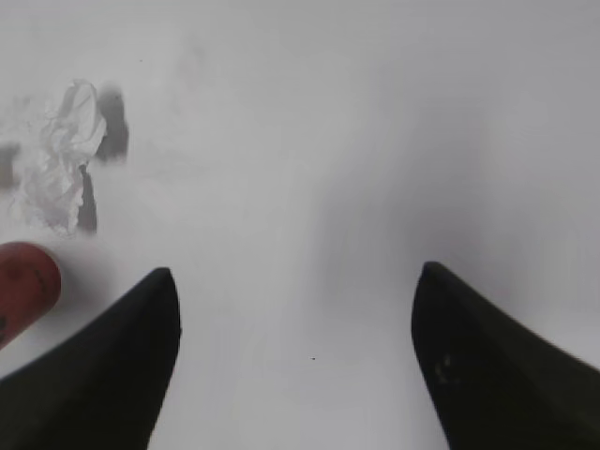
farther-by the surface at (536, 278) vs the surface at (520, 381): 268 millimetres
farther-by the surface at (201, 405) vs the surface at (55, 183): 48 millimetres
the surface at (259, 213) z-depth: 321 millimetres
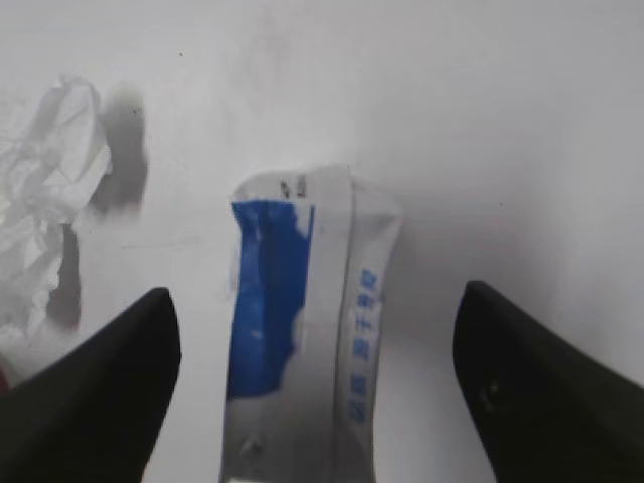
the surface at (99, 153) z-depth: 179 millimetres
